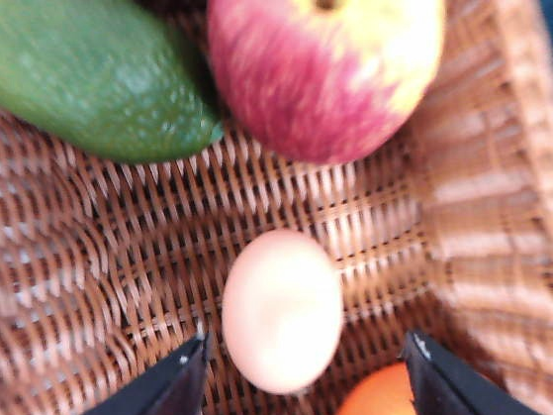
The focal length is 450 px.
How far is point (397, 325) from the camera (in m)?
0.19
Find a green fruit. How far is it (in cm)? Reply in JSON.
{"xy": [92, 80], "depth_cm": 12.9}
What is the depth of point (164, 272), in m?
0.19
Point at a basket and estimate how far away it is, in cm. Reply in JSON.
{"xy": [479, 229], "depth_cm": 16.6}
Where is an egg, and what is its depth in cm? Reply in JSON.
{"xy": [282, 308], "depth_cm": 14.8}
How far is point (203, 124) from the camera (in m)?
0.15
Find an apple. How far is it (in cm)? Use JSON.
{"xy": [323, 69], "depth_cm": 11.5}
